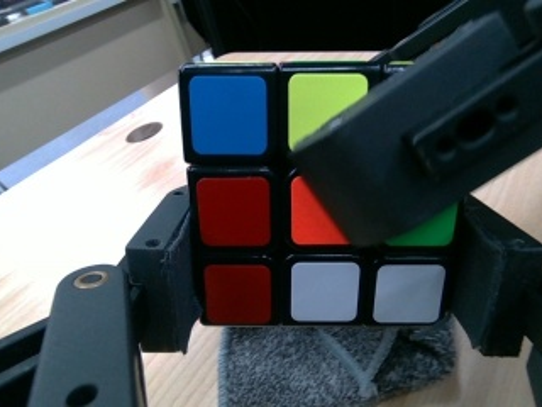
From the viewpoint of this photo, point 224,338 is 18.9 centimetres away.
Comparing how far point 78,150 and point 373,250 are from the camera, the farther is point 78,150.
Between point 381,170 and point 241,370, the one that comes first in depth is point 381,170.
